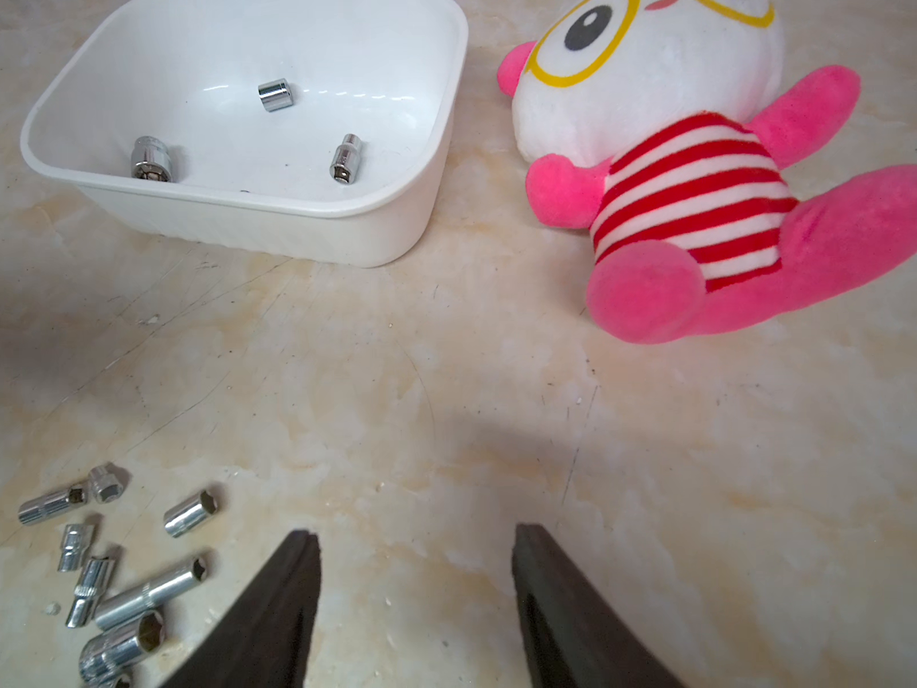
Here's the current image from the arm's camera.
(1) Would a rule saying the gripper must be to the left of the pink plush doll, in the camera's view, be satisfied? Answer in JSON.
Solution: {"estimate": "yes"}
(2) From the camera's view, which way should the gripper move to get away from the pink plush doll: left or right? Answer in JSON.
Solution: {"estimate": "left"}
